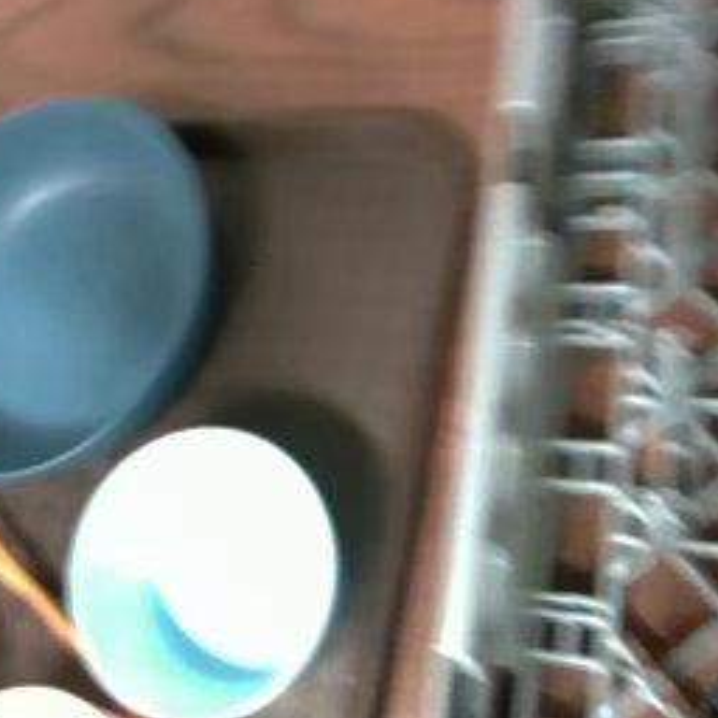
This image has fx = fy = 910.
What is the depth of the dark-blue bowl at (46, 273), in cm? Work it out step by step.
Real size ≈ 19.3 cm
Edges: (42, 105), (42, 469)
Size in the image = 469 - 105 = 364 px
Distance = focal length * real size / size in the image = 910 * 19.3 / 364 = 48.2 cm
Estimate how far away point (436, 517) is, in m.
0.39
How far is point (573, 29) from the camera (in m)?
0.38
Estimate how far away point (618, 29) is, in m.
0.40
